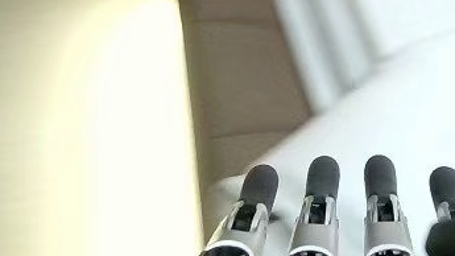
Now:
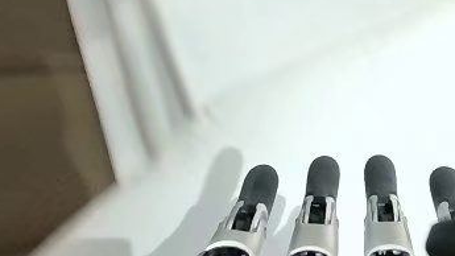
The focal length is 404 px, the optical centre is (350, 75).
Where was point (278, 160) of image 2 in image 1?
[454, 84]
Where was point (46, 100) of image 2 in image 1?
[268, 42]
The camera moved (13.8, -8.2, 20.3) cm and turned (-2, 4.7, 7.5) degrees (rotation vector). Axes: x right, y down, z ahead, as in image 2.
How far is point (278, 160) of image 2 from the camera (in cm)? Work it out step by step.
Match in image 1: (454, 84)
Lens distortion: small
Corrected for the turn = (454, 84) rotated by (2, -4.7, -7.5) degrees = (419, 59)
Parallax in x = 419 − 278 = 141 px
Pixels from centre = 419 − 350 = 69 px
Depth = (focal length × move right − pixels from centre × move ahead) / parallax = (404 × 13.8 − 69 × 20.3) / 141 = (5575.2 − 1400.7) / 141 = 4174.5 / 141 = 29.6 cm
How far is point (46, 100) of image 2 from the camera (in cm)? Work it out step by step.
Match in image 1: (268, 42)
Lens distortion: small
Corrected for the turn = (268, 42) rotated by (2, -4.7, -7.5) degrees = (228, 40)
Parallax in x = 228 − 46 = 182 px
Pixels from centre = 228 − 350 = -122 px
Depth = (focal length × move right − pixels from centre × move ahead) / parallax = (404 × 13.8 − (-122) × 20.3) / 182 = (5575.2 − (-2476.6)) / 182 = 8051.8 / 182 = 44.2 cm
